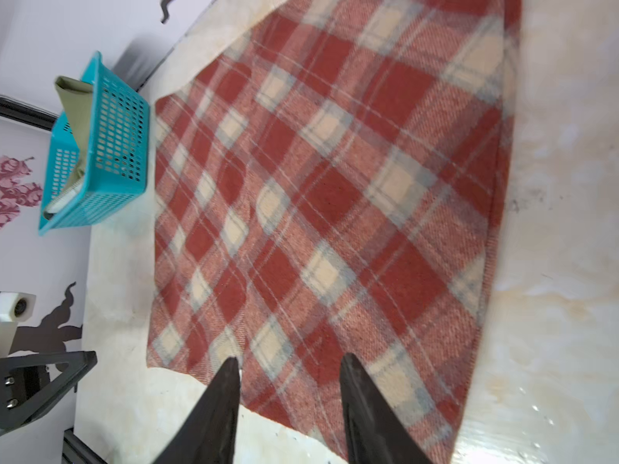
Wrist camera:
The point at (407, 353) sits 199 millimeters from the camera.
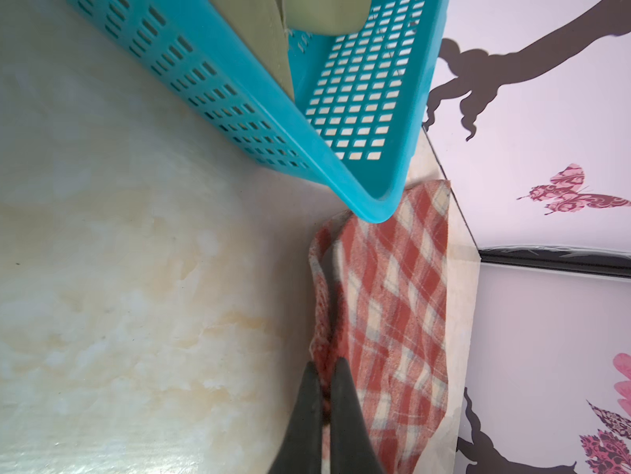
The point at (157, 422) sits 171 millimeters from the camera.
